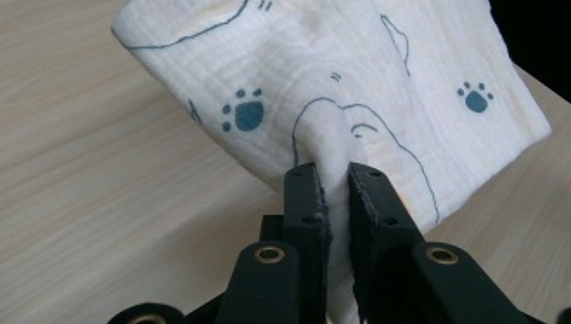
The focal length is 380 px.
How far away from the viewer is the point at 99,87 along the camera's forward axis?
276mm

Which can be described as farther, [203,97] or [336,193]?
[203,97]

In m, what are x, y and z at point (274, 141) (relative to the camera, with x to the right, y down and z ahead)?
(-0.003, -0.006, 0.112)

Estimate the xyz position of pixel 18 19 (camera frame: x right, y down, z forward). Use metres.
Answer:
(-0.206, -0.109, 0.296)

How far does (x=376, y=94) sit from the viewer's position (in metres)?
0.126

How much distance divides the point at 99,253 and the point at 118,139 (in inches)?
3.13

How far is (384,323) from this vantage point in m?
0.080

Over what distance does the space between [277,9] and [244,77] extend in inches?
1.35

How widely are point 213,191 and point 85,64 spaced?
0.466 feet

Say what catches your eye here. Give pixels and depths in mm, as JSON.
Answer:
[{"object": "fabric", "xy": [340, 85], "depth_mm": 120}]

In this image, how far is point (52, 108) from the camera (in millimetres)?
259

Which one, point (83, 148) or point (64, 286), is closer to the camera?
point (64, 286)

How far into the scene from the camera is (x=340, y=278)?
9.4cm

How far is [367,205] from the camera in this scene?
3.26 inches

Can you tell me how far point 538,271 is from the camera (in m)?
0.261

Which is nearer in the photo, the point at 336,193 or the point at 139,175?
the point at 336,193

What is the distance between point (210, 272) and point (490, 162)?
0.159 metres

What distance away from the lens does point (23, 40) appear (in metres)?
0.286
